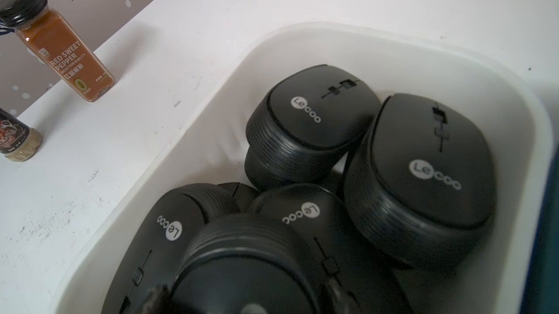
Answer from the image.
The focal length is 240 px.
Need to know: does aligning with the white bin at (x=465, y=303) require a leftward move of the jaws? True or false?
False
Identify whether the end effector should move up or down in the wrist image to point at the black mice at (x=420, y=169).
Up
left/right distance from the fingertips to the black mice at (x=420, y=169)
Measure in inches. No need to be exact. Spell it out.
Right by three inches
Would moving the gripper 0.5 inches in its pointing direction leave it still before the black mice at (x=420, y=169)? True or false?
True
